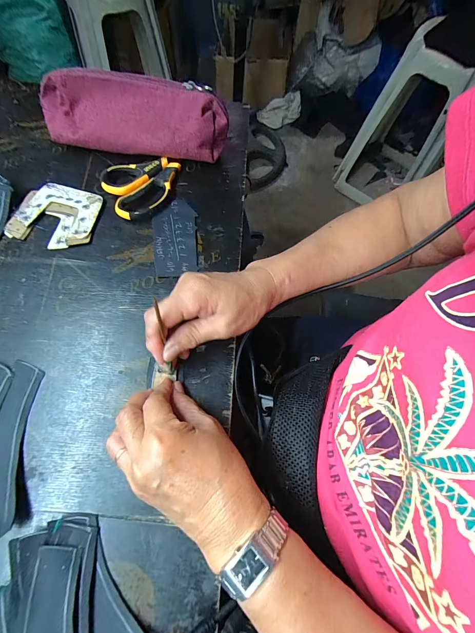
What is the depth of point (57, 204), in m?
0.357
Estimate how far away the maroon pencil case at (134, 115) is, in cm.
38.3
